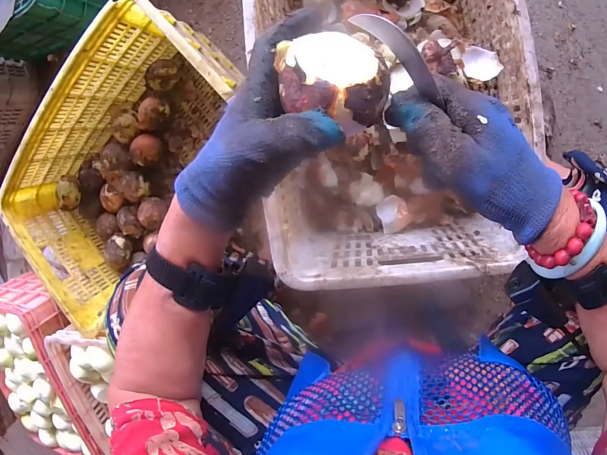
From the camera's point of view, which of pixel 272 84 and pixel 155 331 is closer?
pixel 272 84

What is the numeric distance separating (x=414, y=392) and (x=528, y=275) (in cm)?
12.8

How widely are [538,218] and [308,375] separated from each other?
258 mm

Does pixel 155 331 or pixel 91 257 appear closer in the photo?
pixel 155 331

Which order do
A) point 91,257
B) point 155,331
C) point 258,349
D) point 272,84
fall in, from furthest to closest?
point 91,257
point 258,349
point 155,331
point 272,84

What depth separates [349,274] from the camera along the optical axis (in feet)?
1.476

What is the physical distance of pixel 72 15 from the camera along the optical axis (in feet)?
1.823

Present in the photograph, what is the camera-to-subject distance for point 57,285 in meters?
0.581

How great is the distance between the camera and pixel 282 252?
1.478 ft

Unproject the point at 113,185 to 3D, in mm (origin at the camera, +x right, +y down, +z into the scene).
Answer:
(-423, -87, 720)

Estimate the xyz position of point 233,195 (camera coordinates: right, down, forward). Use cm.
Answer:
(-4.9, -2.2, 24.7)

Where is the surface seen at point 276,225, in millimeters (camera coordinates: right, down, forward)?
(-33, -2, 443)

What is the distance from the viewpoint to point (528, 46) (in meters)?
0.338

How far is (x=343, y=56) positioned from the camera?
0.220m

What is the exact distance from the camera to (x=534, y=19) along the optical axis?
1.844 feet

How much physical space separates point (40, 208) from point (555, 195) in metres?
0.890

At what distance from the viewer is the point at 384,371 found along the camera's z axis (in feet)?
0.967

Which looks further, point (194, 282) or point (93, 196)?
point (93, 196)

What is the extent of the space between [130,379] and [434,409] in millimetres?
244

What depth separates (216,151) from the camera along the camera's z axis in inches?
8.98

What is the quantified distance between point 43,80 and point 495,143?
1081 millimetres

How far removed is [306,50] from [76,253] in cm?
68.9

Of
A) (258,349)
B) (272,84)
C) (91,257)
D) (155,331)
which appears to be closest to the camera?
(272,84)
